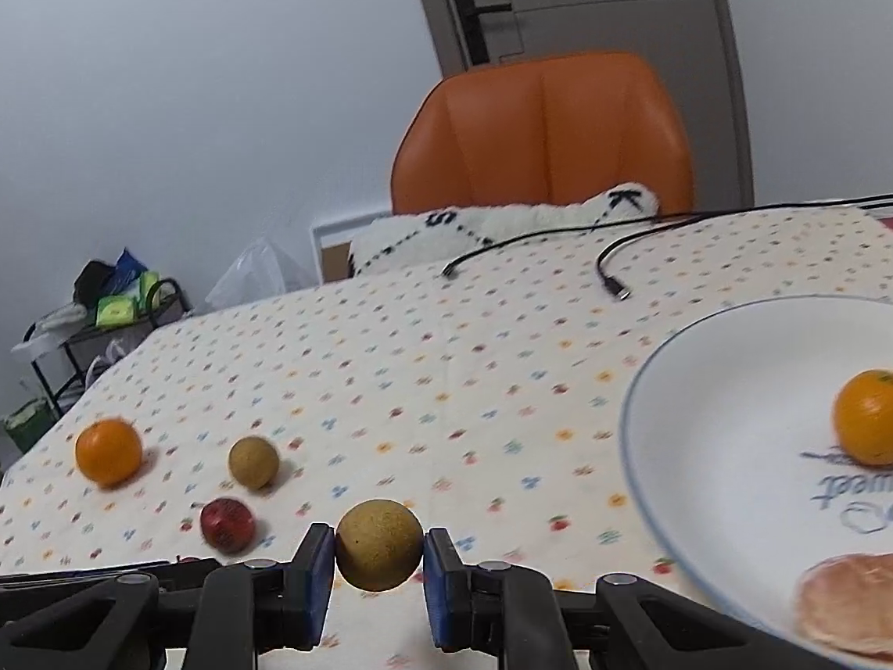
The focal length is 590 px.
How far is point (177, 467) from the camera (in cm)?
32.6
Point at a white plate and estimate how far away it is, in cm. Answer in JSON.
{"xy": [741, 484], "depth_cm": 19.3}
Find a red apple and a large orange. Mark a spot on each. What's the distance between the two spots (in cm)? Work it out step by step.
Red apple: at (229, 526), depth ≈ 24.5 cm
Large orange: at (107, 449), depth ≈ 31.9 cm
Difference across the image ≈ 10.0 cm
Depth difference = 31.9 − 24.5 = 7.4 cm
Straight-line distance = √(difference across the image² + depth difference²) = √(10.0² + 7.4²) = 12.4 cm
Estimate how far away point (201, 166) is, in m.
1.656
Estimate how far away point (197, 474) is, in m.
0.316
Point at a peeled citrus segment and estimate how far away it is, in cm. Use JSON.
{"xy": [867, 604], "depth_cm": 11.0}
